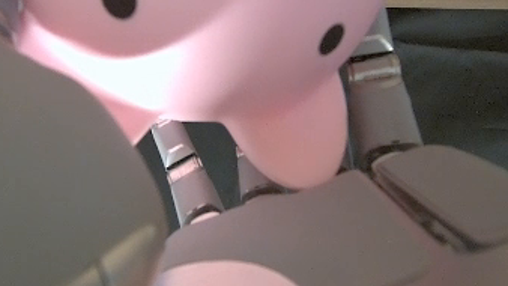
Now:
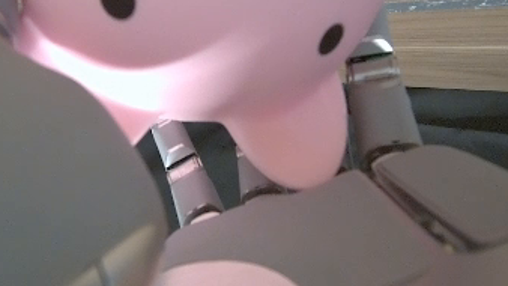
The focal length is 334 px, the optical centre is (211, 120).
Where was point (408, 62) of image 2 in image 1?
out of view
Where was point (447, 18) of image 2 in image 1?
out of view
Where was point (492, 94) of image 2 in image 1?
[497, 13]
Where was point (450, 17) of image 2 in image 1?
out of view
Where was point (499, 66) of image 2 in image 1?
out of view
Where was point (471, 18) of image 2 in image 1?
out of view
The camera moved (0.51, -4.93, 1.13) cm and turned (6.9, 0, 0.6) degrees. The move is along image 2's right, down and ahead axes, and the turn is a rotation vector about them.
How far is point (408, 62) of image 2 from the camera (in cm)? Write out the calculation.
In image 1: out of view, so can't triangulate
Estimated depth ≈ 40.0 cm
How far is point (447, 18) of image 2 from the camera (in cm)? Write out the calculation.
In image 1: out of view, so can't triangulate
Estimated depth ≈ 28.3 cm
